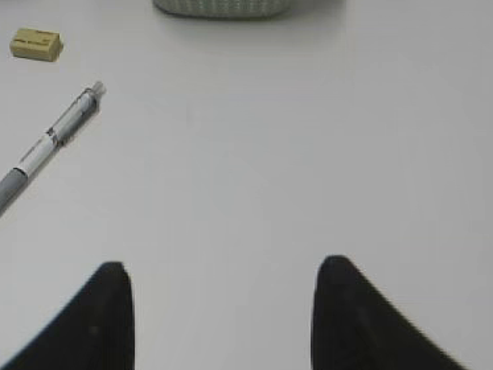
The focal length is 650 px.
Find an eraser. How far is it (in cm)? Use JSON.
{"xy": [31, 44], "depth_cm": 49.5}
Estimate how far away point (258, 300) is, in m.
0.375
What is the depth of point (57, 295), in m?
0.379
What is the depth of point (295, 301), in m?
0.374
